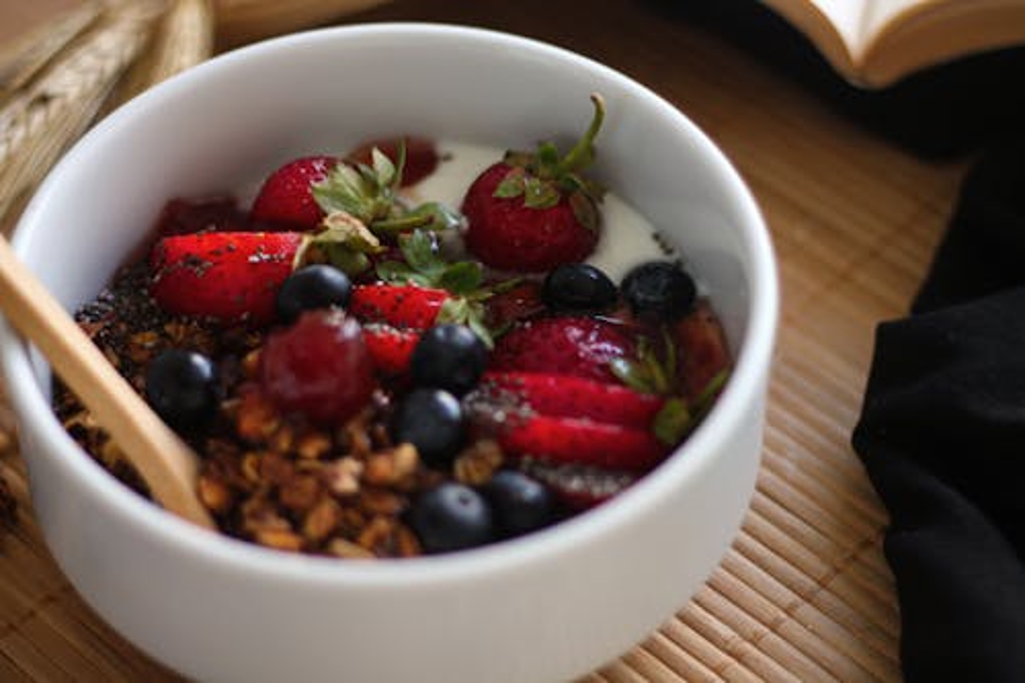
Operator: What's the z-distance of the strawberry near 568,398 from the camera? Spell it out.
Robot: Forty-one centimetres
